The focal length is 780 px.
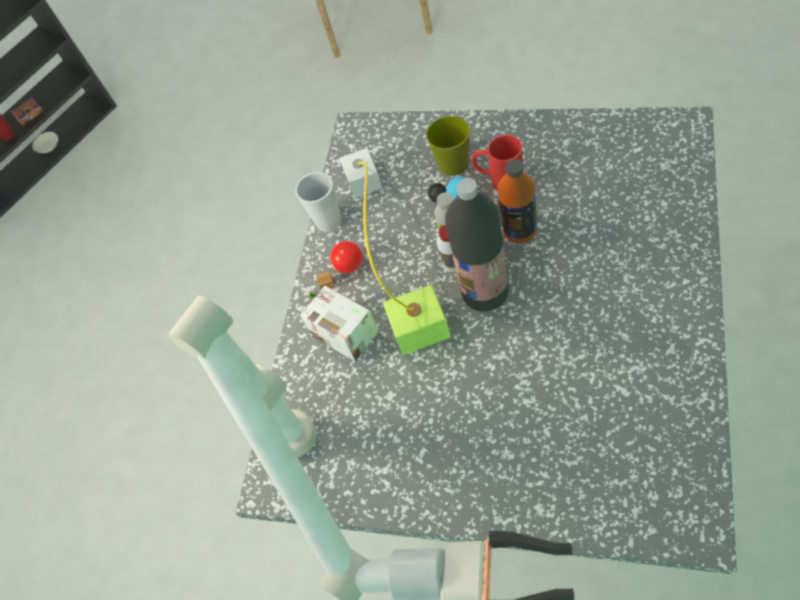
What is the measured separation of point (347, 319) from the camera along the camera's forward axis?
1.386m

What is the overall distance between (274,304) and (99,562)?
92.7 centimetres

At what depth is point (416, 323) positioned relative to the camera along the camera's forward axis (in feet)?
4.490

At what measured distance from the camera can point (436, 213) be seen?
1.457 metres

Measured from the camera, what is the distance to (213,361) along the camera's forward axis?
1.044 m

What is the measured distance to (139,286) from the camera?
8.967 feet

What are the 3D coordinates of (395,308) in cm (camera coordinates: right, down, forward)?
(-0.8, 1.5, 139.2)

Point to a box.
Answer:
(340, 323)

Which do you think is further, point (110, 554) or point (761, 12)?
point (761, 12)

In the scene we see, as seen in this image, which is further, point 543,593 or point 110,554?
point 110,554

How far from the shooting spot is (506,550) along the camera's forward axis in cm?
205.4

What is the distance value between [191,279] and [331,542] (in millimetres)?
1771

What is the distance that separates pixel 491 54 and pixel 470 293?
73.38 inches

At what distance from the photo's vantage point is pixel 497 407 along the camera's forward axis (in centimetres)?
133.7

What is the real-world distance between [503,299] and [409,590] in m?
0.562

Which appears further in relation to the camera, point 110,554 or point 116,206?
point 116,206

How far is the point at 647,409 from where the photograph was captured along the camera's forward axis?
1.287m

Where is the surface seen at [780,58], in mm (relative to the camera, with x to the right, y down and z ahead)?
(1322, -839, 2726)

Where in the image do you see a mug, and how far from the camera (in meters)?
(499,151), 1.545 meters
